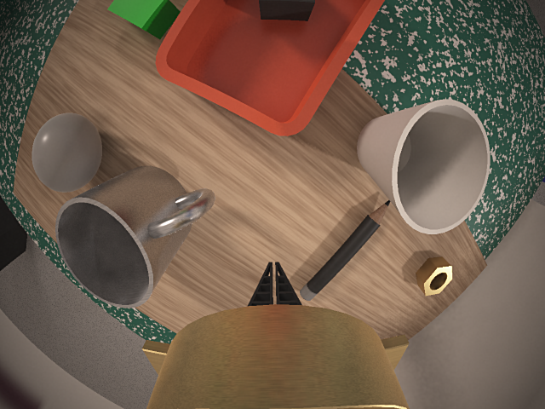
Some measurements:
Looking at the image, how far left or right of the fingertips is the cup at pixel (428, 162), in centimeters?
About 12.0 centimeters right.
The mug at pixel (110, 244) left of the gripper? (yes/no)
Yes.
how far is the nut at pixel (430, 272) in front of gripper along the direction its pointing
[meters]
0.036 meters from the fingertips.
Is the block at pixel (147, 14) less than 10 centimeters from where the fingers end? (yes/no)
No.
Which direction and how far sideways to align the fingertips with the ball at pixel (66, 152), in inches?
My estimate is 5.8 inches left.
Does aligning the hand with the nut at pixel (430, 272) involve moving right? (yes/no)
Yes.
